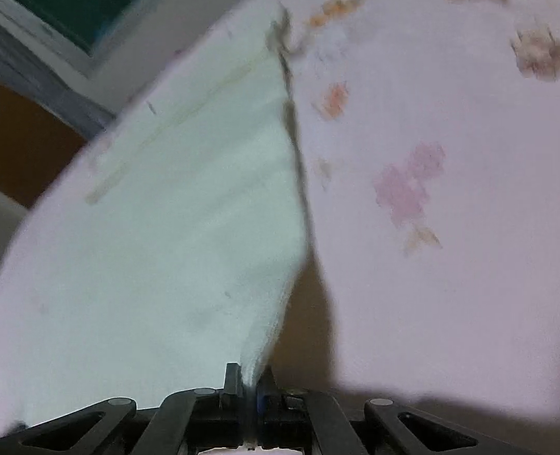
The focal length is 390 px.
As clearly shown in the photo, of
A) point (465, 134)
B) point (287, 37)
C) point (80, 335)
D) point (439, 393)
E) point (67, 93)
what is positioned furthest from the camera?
point (67, 93)

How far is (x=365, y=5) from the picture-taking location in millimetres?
348

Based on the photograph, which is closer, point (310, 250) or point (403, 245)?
point (403, 245)

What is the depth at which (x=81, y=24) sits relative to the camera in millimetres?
1871

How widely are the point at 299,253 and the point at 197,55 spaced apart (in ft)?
1.99

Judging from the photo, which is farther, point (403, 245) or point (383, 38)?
point (383, 38)

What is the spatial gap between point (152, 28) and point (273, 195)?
2.18 meters

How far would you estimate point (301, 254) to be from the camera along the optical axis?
0.21 m

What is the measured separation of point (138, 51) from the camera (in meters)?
2.03

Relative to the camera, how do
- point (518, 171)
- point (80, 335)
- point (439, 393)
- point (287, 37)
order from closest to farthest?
point (439, 393) < point (518, 171) < point (80, 335) < point (287, 37)

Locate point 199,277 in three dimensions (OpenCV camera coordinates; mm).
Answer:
(-55, 34, 259)

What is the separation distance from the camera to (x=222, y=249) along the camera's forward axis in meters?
0.26

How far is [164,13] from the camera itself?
1913 mm

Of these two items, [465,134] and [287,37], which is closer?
[465,134]

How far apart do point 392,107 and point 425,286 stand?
12.8cm

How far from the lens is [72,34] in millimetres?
1902

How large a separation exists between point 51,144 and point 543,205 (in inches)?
106.23

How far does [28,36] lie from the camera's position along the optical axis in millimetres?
1775

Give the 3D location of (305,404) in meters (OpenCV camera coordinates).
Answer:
(0.007, 0.045, 0.092)

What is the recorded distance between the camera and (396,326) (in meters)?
0.15

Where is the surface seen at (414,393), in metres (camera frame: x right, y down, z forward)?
(0.052, 0.060, 0.129)

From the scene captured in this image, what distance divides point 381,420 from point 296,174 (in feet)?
0.62

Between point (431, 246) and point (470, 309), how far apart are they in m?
0.04
